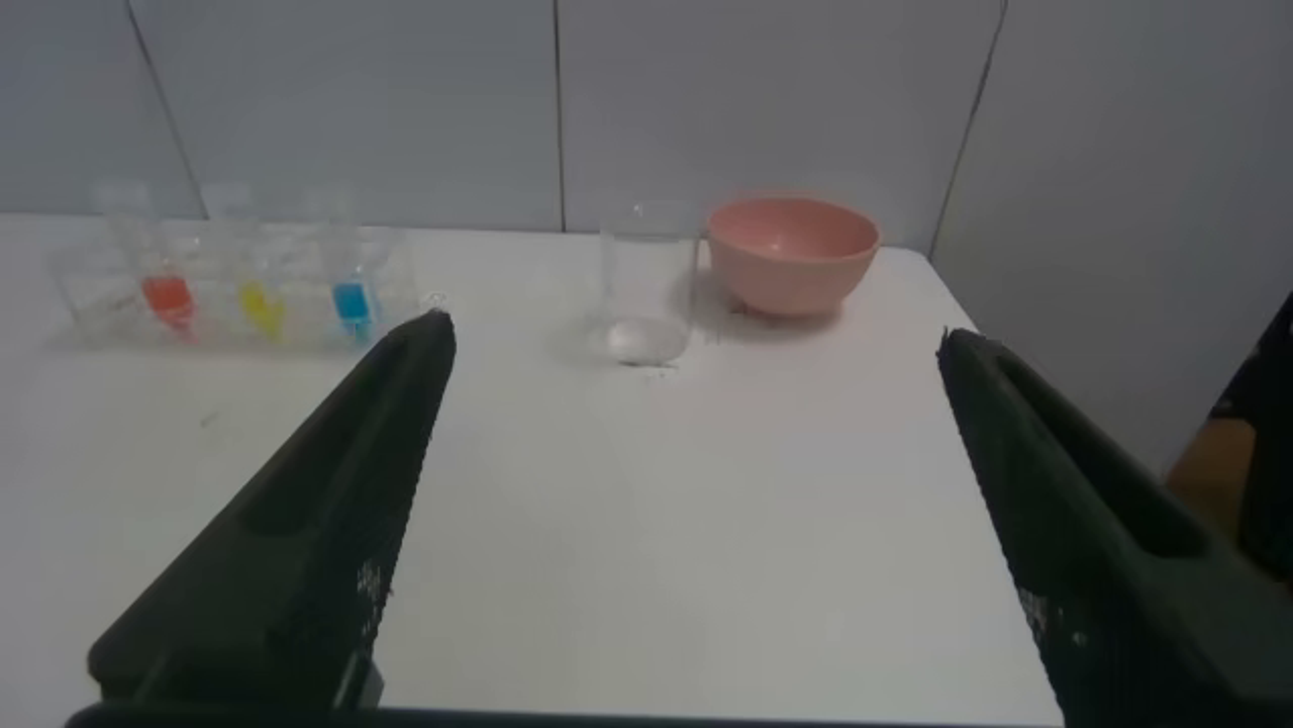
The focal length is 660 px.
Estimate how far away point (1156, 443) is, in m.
0.854
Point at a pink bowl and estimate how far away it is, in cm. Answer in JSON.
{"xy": [805, 229], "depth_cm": 62.6}
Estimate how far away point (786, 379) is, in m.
0.502
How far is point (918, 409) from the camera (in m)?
0.475
